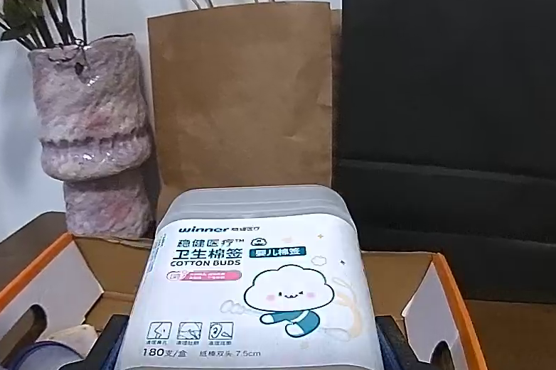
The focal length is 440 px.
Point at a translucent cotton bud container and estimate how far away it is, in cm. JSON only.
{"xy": [252, 336], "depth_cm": 9.1}
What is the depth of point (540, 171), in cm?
32.0
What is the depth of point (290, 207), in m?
0.130
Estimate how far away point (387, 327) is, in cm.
10.5
